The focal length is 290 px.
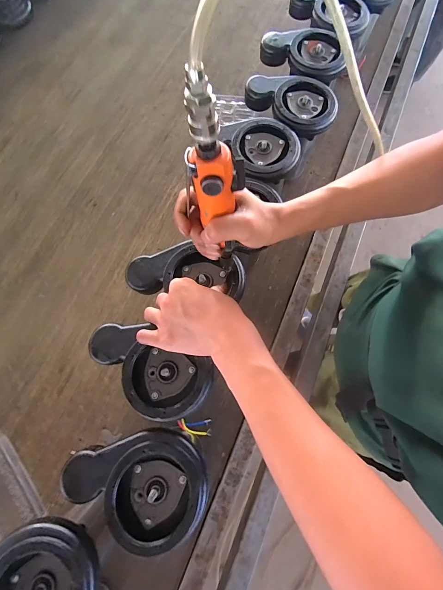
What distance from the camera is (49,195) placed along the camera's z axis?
2.114 ft

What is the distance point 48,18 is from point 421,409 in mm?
1268

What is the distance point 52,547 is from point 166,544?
128mm

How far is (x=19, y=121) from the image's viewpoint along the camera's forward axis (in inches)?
27.00

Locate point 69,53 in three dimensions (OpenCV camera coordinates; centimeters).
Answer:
(-42.3, -67.8, 76.3)

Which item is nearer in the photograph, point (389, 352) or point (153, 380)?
point (389, 352)

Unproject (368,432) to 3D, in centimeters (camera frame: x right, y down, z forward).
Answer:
(22.0, 20.2, 44.2)

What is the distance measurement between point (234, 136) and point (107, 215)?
1.088 ft

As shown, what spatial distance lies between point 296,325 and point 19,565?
500 mm

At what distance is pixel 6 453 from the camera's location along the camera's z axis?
21.84 inches

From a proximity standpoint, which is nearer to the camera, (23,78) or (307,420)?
(307,420)

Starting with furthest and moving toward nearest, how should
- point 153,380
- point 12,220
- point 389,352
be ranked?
point 12,220
point 153,380
point 389,352

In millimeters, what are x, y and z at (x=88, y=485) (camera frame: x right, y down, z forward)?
(-155, 222, 374)

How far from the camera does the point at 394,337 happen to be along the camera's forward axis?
0.355 m

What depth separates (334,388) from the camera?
542mm

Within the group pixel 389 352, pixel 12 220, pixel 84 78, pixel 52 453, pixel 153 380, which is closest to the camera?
pixel 389 352

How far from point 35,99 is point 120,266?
52.0cm

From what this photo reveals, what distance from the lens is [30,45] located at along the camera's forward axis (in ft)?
2.530

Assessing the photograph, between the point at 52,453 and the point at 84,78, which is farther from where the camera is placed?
the point at 84,78

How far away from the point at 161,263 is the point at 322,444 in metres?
0.302

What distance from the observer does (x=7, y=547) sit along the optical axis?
1.192ft

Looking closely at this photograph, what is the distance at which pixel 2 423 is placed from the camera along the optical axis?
0.565 metres

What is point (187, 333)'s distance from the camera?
0.332 metres
